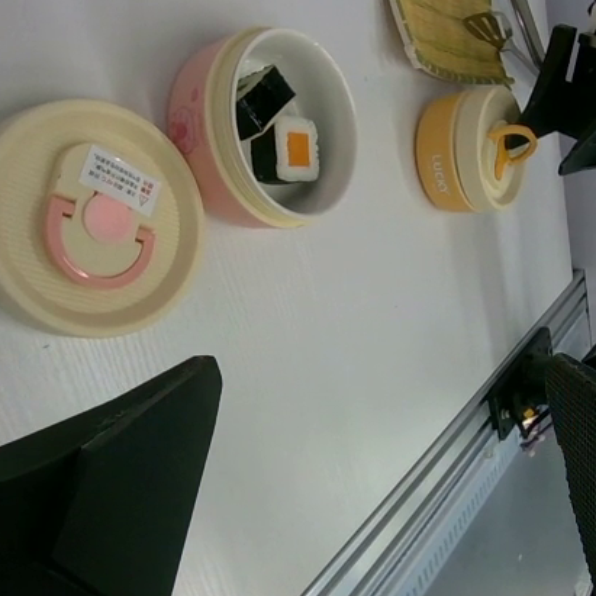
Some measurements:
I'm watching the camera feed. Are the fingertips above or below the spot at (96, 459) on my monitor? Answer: above
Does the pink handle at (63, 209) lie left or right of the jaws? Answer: left
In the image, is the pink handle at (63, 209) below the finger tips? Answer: no
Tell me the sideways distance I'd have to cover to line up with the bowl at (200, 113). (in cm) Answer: 9.3 centimetres to the left
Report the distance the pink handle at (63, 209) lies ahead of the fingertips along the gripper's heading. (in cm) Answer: 11.5 centimetres
